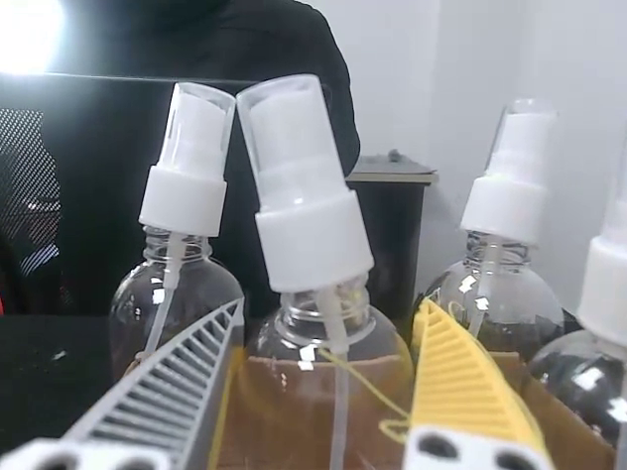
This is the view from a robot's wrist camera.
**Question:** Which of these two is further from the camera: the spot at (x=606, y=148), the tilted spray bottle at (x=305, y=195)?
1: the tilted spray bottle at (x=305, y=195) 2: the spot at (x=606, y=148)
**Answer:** 2

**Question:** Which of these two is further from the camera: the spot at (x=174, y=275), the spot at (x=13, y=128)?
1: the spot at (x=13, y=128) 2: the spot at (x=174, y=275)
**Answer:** 1

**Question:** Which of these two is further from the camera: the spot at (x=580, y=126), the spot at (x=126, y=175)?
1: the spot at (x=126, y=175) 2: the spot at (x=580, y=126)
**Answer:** 2

